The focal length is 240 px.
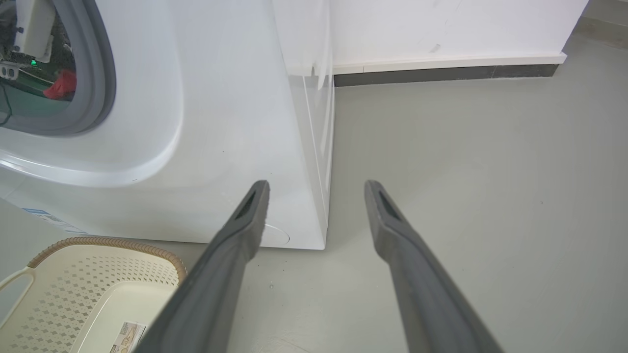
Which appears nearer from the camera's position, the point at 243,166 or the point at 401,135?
the point at 243,166

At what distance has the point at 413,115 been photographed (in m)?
0.688

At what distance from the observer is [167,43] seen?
0.583 ft

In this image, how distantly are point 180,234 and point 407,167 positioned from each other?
50.8 cm

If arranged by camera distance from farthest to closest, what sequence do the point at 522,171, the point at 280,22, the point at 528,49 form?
the point at 528,49 → the point at 522,171 → the point at 280,22

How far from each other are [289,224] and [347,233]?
166 mm

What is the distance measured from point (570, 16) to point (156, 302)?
1180 mm

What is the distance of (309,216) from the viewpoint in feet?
1.139

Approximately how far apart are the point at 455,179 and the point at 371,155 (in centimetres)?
19.7

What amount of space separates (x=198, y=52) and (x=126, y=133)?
176mm

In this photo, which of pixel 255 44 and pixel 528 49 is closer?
pixel 255 44

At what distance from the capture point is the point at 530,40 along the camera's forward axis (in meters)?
0.645

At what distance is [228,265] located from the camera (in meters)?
0.070

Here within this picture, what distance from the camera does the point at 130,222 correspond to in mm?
434

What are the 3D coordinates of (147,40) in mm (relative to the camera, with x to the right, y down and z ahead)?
(-128, -103, 183)

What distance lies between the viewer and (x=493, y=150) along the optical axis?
570mm

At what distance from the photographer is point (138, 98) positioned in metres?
0.231

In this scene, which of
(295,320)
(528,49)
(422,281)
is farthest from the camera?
(528,49)

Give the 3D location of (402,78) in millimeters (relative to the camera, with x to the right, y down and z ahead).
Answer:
(293, -309, 783)

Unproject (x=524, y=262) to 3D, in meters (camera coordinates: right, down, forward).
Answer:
(0.374, 0.157, 0.410)

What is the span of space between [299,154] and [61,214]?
1.711ft

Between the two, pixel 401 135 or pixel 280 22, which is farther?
pixel 401 135

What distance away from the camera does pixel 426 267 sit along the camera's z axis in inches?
2.71
